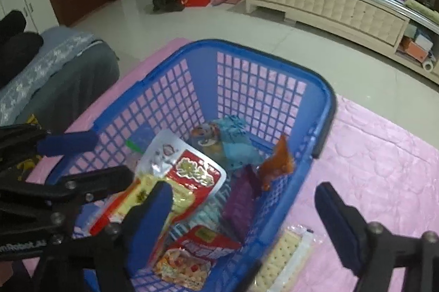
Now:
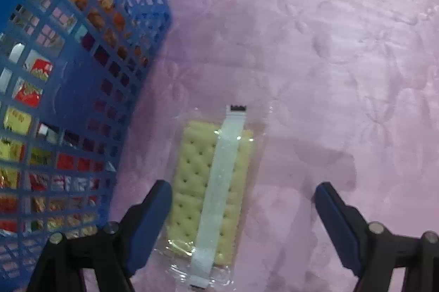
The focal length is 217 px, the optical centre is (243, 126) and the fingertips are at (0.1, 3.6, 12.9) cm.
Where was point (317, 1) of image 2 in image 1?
[369, 176]
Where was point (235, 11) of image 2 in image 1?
[325, 173]
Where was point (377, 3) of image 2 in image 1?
[402, 178]
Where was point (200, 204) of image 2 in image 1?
[279, 270]
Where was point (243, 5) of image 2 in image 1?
[330, 170]
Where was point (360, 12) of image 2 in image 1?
[390, 187]
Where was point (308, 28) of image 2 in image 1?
[360, 196]
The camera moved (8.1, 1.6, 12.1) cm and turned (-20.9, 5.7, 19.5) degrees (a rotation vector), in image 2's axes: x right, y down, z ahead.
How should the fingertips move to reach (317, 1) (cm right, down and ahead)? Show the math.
Same point in image 1: (369, 176)
Lens distortion: too large to triangulate
Depth: about 14.2 cm
Right of the camera: about 5.8 cm
Down from the camera: about -9.8 cm
From the fingertips = (right, down, depth) - fingertips = (5.8, -9.8, 14.2) - (0.1, 3.6, 12.9) = (5.7, -13.4, 1.3) cm
Would closing now pinch that exact spot? no
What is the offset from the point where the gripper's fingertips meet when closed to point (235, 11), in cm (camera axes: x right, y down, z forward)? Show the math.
Same point in image 1: (325, 173)
Lens distortion: too large to triangulate
Depth: about 14.5 cm
Right of the camera: about -0.6 cm
Down from the camera: about -8.6 cm
From the fingertips = (right, down, depth) - fingertips = (-0.6, -8.6, 14.5) - (0.1, 3.6, 12.9) = (-0.7, -12.2, 1.6) cm
Would closing now pinch that exact spot? no
